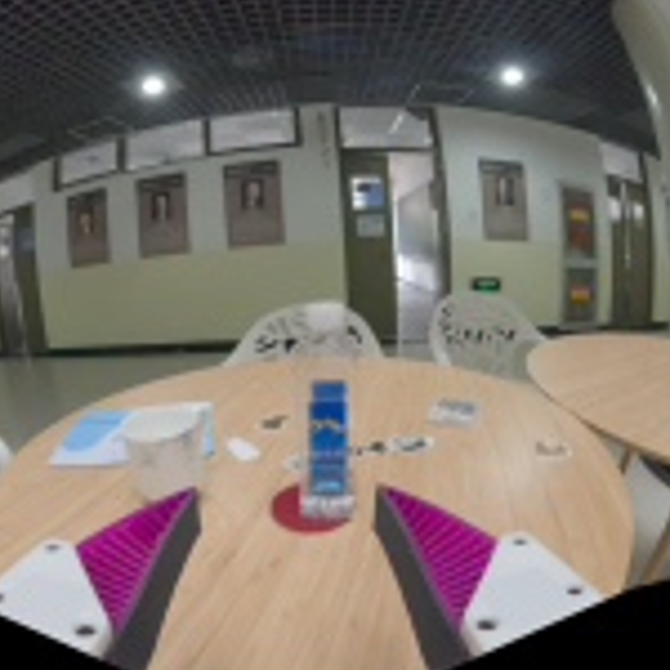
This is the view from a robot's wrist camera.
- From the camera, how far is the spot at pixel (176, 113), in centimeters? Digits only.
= 320.6
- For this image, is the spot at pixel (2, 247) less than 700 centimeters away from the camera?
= yes
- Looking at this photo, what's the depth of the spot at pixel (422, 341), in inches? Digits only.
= 170.5
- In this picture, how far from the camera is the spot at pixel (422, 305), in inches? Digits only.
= 170.4
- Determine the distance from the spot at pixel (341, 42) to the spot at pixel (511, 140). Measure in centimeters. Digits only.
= 244.3
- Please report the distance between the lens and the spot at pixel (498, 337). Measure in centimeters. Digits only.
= 175.9
